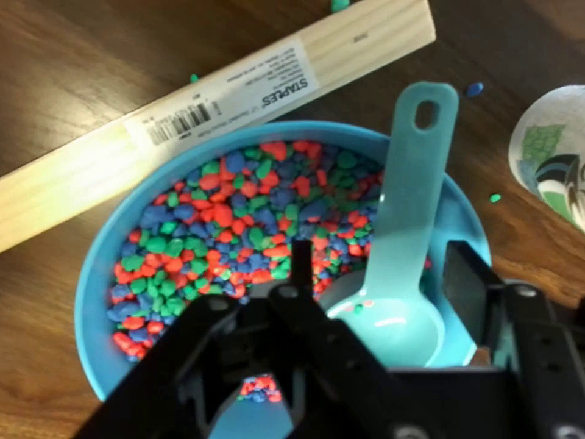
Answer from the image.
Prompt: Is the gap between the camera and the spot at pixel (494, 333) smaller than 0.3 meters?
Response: yes

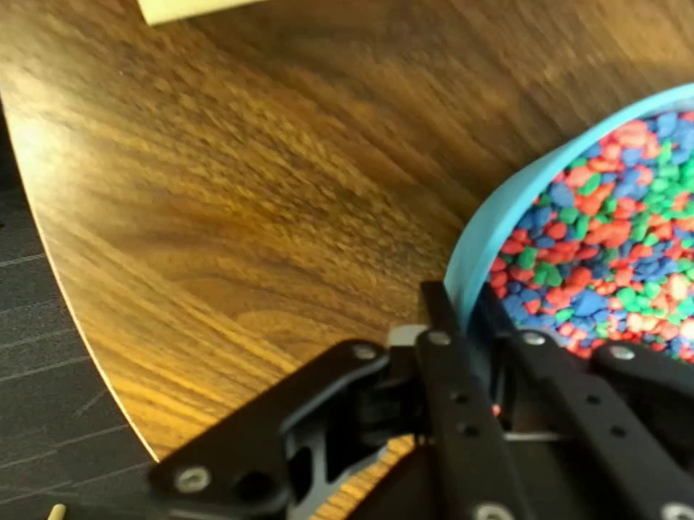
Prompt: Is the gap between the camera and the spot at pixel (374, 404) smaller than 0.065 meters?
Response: no

